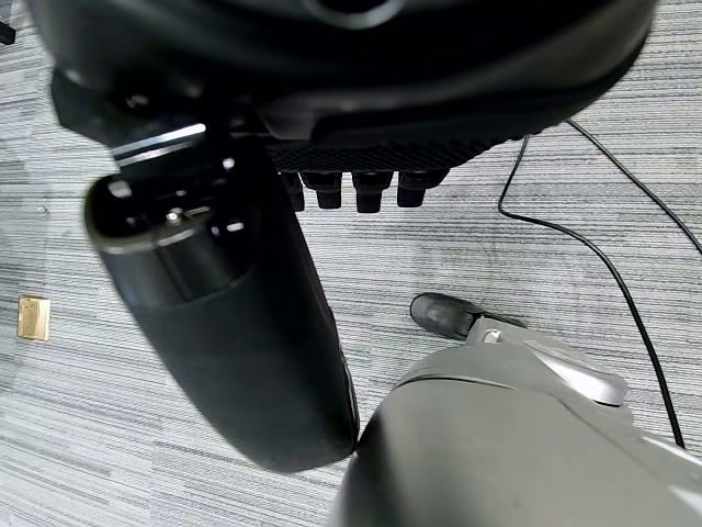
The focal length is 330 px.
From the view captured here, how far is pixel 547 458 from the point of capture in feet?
0.34

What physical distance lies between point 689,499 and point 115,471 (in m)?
1.05

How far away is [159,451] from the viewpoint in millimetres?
764

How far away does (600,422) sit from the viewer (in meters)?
0.13

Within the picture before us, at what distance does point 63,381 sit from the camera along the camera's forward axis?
0.85 m

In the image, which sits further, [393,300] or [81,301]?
[81,301]

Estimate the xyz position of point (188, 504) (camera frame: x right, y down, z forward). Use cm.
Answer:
(-36.4, 51.7, 74.0)

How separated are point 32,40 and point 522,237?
4.768ft

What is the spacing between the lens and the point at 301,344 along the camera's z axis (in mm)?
70

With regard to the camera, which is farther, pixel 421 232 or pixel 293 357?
pixel 421 232

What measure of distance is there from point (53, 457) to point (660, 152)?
146.1 cm

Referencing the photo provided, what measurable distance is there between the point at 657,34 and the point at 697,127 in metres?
0.17

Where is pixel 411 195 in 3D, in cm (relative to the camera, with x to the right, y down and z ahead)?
(2.9, -3.7, 15.5)

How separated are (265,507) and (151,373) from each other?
0.40 m

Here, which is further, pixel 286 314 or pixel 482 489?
pixel 482 489

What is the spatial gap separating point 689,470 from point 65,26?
15.0cm

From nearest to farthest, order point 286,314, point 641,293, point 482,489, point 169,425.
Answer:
point 286,314, point 482,489, point 641,293, point 169,425

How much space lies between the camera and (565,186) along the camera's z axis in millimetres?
551

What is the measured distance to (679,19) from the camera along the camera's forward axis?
51.4 cm

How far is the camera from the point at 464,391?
0.453 ft

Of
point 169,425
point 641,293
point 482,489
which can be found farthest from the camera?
point 169,425

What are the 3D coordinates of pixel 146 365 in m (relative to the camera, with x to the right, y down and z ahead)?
(-0.483, 0.215, 0.783)

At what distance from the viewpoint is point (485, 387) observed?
0.15 meters
